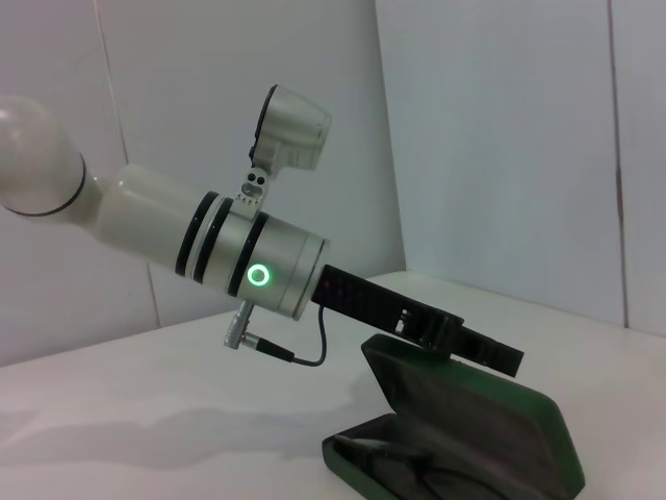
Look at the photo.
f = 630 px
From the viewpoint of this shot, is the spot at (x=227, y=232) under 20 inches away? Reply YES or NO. YES
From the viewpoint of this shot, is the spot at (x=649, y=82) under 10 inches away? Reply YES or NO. NO
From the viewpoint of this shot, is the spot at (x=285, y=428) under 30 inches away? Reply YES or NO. YES
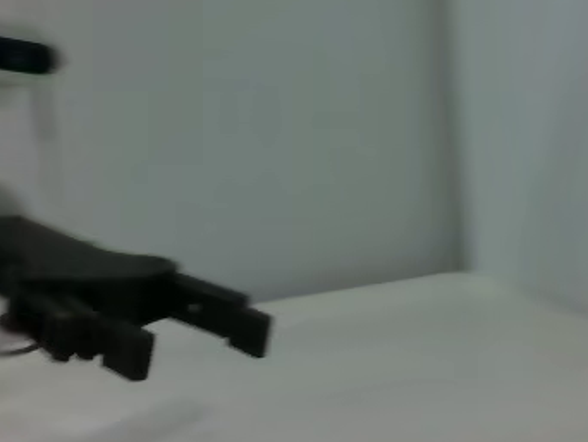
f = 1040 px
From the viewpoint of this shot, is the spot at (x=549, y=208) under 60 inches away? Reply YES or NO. YES
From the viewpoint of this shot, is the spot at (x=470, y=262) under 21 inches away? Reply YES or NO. NO
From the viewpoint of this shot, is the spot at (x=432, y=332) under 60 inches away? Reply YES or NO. YES
